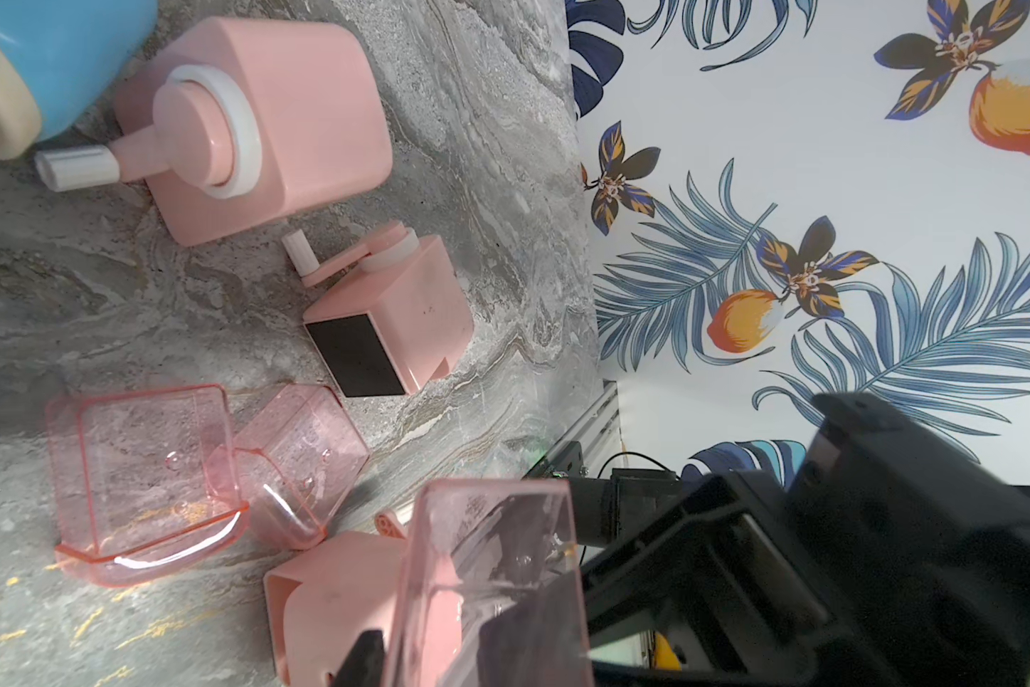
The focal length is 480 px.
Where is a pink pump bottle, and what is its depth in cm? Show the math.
Position in the image: (252, 120)
Opposite edges: (43, 181), (373, 78)
Span in the image = √((373 - 43)² + (181 - 78)²) = 346 px
Physical span ≈ 11.3 cm
Depth = focal length × physical span / span in the image = 480 × 11.3 / 346 = 15.7 cm
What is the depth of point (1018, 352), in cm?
49.7
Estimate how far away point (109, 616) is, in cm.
17.3
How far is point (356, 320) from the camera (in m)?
0.223
